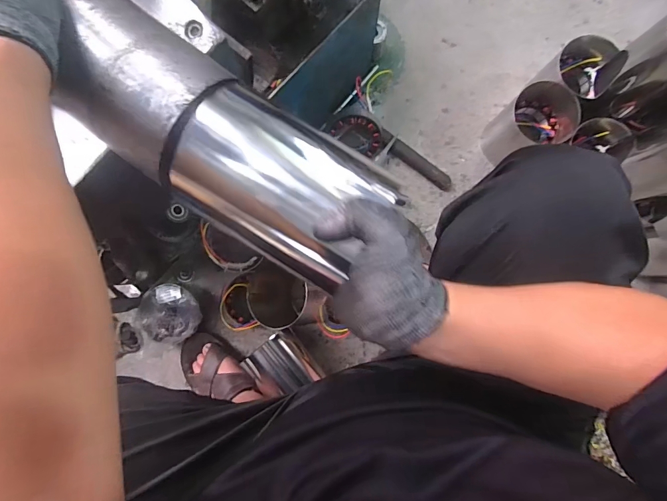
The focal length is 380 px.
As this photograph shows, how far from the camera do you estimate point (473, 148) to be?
0.855 metres

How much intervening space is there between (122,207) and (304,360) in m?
0.444

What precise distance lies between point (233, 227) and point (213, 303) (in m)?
0.565

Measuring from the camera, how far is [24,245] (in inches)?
7.34

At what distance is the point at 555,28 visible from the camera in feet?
2.899

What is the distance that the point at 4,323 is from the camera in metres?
0.162

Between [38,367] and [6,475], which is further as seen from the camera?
[38,367]

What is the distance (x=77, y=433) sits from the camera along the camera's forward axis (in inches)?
6.97

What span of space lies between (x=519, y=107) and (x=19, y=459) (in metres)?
0.885

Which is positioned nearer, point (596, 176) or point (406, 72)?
point (596, 176)

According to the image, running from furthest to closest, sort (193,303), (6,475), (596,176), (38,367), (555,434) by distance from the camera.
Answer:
(193,303) → (555,434) → (596,176) → (38,367) → (6,475)

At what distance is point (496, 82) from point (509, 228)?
63.5cm

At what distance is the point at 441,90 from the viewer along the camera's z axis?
0.856 m

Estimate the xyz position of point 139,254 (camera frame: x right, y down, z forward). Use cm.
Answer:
(-37.5, 0.8, 73.0)

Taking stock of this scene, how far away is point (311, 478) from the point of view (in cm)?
29.4

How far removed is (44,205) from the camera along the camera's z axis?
0.212 metres

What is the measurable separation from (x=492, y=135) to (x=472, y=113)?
0.230 feet

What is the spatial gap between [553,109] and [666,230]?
0.297 meters

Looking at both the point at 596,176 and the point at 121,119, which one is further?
the point at 596,176

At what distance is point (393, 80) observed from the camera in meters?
0.856

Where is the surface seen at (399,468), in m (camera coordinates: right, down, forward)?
(0.048, 0.158, 0.276)

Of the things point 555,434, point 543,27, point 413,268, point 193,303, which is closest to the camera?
point 413,268

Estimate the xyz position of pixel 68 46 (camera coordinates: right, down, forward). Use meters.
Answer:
(-0.204, -0.156, 0.291)
